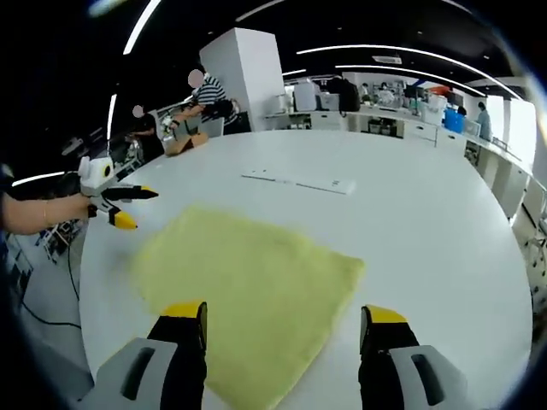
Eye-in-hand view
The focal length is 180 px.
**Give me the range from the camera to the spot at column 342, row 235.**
0.250 metres.

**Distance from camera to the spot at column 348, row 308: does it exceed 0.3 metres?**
No.

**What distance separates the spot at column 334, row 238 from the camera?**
0.248 metres.

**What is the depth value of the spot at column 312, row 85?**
1.801 metres.

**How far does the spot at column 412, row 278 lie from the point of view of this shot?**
0.166 metres.

